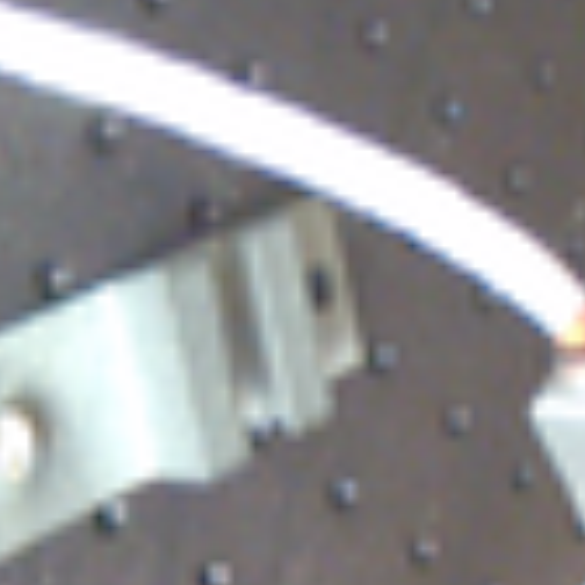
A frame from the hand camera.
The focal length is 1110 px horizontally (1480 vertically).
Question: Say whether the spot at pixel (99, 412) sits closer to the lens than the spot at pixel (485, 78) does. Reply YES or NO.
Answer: YES

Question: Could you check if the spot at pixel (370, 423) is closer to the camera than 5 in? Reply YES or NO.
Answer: NO

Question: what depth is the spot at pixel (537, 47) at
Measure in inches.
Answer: approx. 11.0 in

